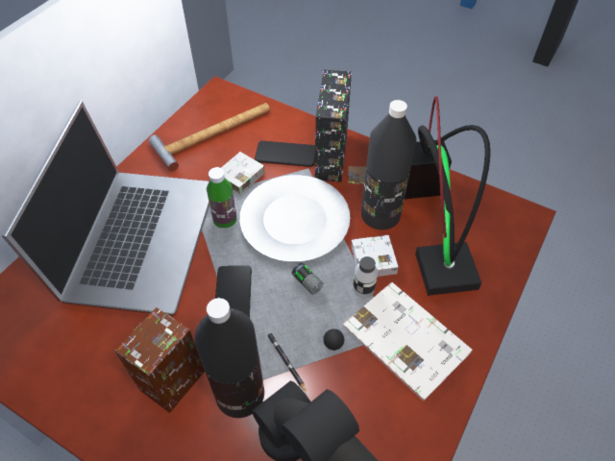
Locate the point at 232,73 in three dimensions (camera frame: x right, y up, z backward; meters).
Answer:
(-0.366, 0.763, -2.756)

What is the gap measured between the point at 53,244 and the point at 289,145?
0.583m

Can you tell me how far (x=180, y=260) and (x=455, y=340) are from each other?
22.45 inches

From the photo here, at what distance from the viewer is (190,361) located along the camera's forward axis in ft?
3.178

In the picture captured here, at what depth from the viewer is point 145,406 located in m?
1.003

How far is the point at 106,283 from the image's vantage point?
1141 mm

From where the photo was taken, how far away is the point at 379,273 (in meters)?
1.154

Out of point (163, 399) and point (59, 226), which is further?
point (59, 226)

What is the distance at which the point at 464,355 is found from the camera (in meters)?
1.047

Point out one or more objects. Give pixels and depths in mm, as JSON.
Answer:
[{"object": "box", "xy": [242, 172], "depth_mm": 1303}, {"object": "pen", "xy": [287, 362], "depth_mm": 1041}, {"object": "ball", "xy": [333, 339], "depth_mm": 1038}, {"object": "battery", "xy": [307, 279], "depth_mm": 1123}]

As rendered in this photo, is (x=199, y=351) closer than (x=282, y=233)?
Yes

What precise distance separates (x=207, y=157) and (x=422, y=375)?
28.27 inches

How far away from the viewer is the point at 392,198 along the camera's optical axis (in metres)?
1.154

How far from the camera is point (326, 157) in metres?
1.264

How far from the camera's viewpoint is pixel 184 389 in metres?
1.003

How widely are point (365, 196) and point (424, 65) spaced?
1.818m

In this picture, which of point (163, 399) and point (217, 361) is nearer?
point (217, 361)

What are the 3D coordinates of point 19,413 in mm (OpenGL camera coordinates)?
(-505, -321, -996)
